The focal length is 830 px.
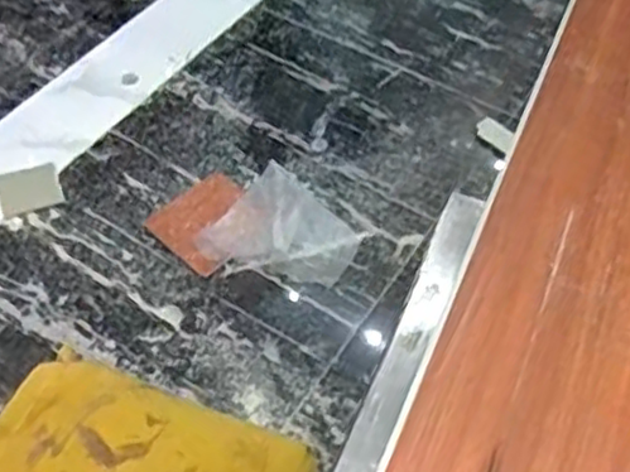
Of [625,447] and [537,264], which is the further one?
[537,264]

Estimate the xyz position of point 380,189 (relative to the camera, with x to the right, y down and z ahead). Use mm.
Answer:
(77, -55, 985)

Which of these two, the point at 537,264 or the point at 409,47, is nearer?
the point at 537,264

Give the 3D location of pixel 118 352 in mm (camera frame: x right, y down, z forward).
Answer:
(-198, 117, 826)

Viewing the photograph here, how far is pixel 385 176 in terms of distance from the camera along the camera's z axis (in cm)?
100.1

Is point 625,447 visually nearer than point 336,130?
Yes

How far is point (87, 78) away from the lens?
1.095 metres

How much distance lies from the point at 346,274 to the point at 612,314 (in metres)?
0.400

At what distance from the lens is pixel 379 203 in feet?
3.176

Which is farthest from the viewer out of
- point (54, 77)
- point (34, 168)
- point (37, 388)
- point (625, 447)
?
point (54, 77)

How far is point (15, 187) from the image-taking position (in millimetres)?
954

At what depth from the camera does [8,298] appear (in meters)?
0.861

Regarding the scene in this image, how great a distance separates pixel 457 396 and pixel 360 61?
739 millimetres

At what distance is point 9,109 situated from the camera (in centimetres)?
105.9

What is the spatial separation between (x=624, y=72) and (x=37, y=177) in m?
0.644

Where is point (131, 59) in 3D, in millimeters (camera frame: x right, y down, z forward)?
(-249, -240, 1120)

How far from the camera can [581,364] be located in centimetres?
50.1

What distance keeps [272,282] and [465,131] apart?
33.6cm

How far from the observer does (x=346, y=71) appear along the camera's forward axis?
112.4 centimetres

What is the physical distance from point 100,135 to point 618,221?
66.1 cm

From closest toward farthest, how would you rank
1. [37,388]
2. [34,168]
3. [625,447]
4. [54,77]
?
1. [625,447]
2. [37,388]
3. [34,168]
4. [54,77]

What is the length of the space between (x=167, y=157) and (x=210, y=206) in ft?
0.332

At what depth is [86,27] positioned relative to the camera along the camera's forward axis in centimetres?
117.5
